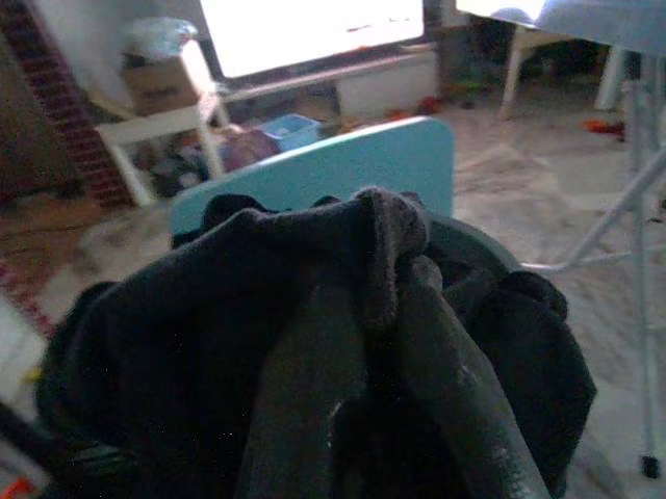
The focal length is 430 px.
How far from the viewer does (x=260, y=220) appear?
0.306 ft

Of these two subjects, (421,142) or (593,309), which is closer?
(421,142)

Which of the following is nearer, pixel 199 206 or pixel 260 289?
pixel 260 289

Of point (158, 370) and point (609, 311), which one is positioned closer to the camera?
point (158, 370)

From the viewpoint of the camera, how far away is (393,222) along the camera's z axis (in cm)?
8.4

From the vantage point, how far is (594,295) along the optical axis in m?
1.038

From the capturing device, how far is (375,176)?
20.51 inches

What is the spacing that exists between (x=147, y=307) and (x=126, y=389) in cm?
2.0

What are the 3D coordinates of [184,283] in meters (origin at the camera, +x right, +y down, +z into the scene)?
(-0.036, 0.007, 0.099)

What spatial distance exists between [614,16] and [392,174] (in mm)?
279

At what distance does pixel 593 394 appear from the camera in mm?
234

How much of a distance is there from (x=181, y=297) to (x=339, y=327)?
0.051 m

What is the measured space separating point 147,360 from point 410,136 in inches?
18.56

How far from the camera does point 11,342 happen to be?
112.5cm

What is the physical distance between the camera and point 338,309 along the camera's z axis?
0.070 meters

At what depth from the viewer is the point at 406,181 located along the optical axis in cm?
53.7

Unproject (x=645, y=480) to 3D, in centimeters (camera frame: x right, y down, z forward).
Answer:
(53.3, 39.5, 72.0)
